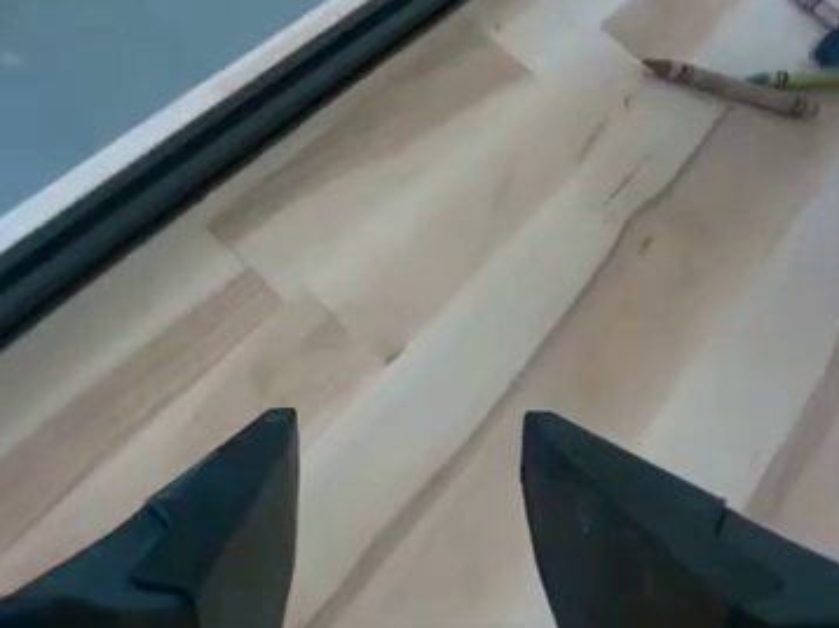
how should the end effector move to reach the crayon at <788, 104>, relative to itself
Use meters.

right by 0.212 meters; up by 0.025 meters; forward by 0.296 meters

